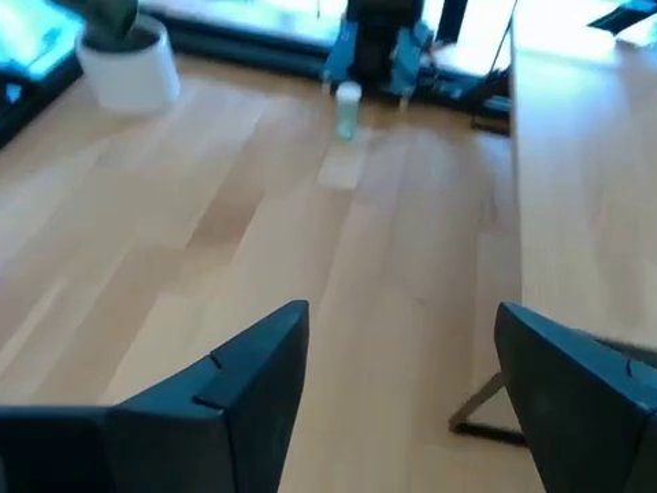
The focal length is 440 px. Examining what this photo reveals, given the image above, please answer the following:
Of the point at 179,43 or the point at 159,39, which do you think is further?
the point at 179,43

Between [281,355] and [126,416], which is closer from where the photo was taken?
[126,416]

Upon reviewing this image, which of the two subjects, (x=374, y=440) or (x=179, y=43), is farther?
(x=179, y=43)

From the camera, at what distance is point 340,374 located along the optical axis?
0.36m

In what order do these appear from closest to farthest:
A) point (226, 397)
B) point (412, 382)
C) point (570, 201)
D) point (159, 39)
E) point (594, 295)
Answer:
point (226, 397) → point (594, 295) → point (570, 201) → point (412, 382) → point (159, 39)

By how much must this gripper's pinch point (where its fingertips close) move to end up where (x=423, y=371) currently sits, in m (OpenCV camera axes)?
(0.062, 0.086, 0.260)

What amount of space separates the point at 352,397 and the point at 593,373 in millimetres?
305

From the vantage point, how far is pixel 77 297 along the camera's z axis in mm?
402

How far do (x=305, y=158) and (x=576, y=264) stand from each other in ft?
1.11

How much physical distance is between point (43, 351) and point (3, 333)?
39mm

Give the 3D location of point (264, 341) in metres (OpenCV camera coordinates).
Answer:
(-0.012, 0.018, 0.083)

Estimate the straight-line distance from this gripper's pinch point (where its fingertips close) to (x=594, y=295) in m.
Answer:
0.20

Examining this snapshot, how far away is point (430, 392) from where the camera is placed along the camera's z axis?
1.172ft

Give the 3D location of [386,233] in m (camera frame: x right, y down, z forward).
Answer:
(0.062, -0.013, 0.459)

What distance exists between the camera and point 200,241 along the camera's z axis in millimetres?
444

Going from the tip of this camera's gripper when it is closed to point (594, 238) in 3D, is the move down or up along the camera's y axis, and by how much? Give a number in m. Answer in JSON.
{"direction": "up", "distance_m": 0.025}

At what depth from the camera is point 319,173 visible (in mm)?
511

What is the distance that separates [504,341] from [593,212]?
0.801ft

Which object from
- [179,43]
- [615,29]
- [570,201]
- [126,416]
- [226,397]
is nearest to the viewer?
[126,416]

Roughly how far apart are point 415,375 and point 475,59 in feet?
1.68

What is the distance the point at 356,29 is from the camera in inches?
22.15

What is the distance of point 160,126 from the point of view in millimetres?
549

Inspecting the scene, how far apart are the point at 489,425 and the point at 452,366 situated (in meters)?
0.06

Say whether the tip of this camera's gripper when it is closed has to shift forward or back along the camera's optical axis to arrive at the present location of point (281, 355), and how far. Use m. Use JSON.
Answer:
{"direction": "back", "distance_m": 0.025}

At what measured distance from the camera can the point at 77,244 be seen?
0.44 m

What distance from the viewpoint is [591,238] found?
27.5 centimetres

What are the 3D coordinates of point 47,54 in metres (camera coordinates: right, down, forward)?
(-0.361, -0.248, 0.598)
